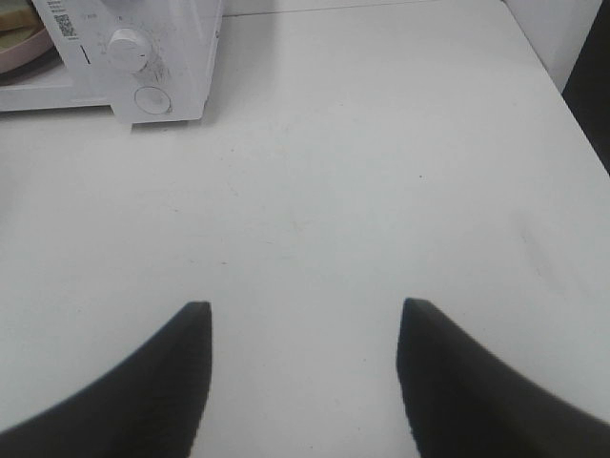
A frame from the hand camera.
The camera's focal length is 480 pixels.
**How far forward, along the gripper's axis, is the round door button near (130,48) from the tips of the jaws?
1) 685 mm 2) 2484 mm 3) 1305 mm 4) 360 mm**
4) 360 mm

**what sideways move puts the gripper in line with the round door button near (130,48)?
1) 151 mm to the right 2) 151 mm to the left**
2) 151 mm to the left

